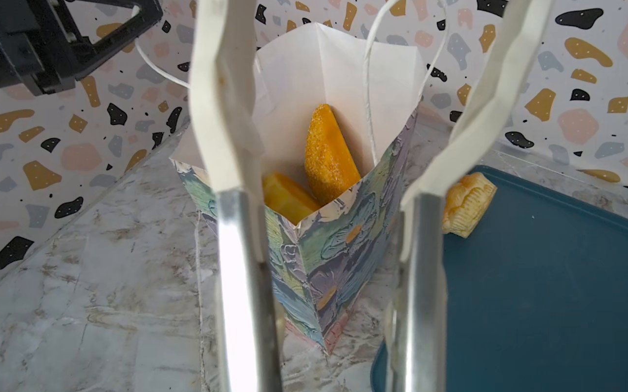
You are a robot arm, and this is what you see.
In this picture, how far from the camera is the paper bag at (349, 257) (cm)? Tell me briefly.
27 cm.
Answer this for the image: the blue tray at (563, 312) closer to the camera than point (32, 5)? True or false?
False.
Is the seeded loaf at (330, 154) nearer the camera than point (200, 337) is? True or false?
True.
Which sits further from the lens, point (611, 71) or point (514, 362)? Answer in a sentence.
Point (611, 71) is deeper.
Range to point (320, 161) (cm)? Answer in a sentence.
It's roughly 38 cm from the lens.
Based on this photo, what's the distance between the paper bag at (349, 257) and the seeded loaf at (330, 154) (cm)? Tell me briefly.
Straight line: 13 cm.
